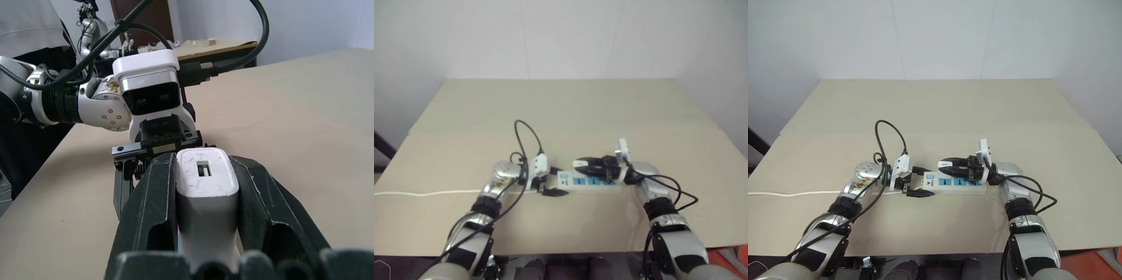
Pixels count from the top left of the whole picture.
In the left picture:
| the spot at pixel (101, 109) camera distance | 272 mm. |
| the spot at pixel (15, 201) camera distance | 272 mm. |
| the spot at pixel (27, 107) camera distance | 276 mm. |
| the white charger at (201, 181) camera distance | 79 mm. |
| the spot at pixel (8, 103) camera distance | 265 mm. |
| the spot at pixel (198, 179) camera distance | 80 mm. |
